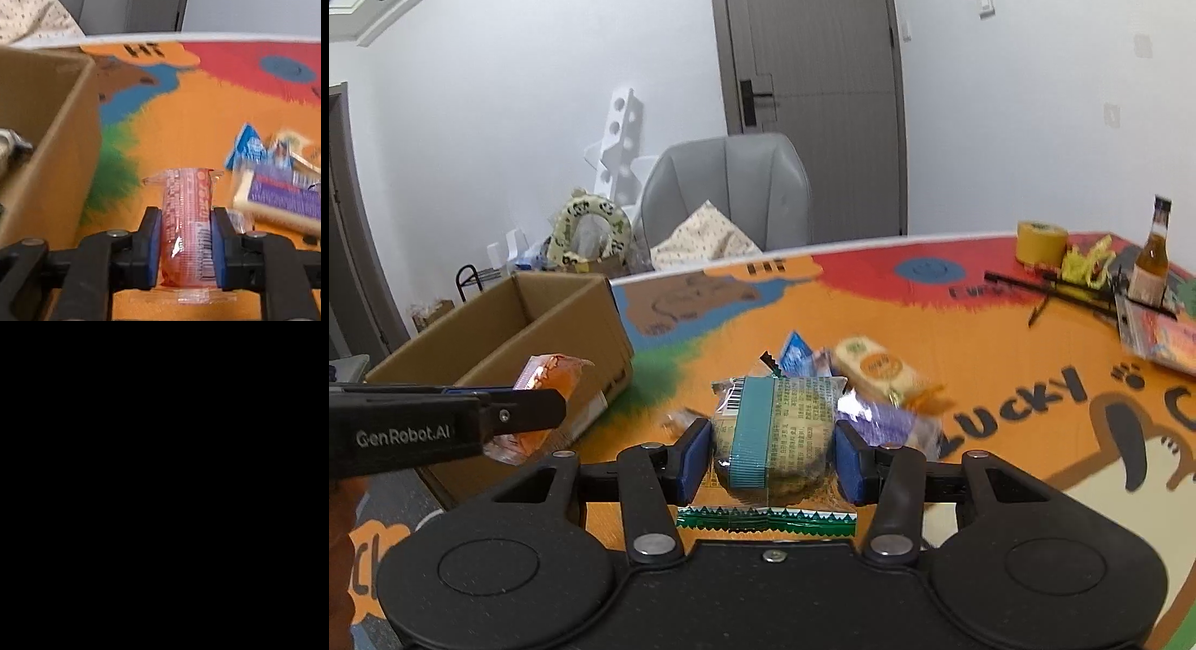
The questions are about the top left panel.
What's the z-distance of the red snack packet located at [185, 193] from the camera? Tell me briefly. -> Roughly 15.8 cm from the viewpoint.
What's the z-distance of the spot at [43, 214] from the camera? Tell me briefly. -> Roughly 18.5 cm from the viewpoint.
What's the z-distance of the spot at [35, 231] from the camera? Tell me briefly. -> Roughly 17.7 cm from the viewpoint.
What's the z-distance of the orange table mat located at [181, 109] from the camera? Tell me briefly. -> Roughly 43.2 cm from the viewpoint.
